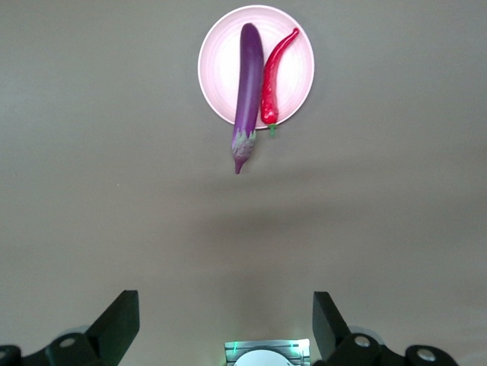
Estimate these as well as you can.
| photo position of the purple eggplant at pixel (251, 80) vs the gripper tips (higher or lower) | Higher. |
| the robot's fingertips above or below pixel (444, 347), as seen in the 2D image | Above. |
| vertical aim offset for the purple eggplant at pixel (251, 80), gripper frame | 20.5 cm up. |
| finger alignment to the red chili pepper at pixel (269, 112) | 5.1 cm to the right; 15.8 cm up. |
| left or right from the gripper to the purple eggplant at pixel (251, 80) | Right. |
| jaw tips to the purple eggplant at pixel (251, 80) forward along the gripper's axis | 33.2 cm. |
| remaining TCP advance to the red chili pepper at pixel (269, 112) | 35.6 cm. |
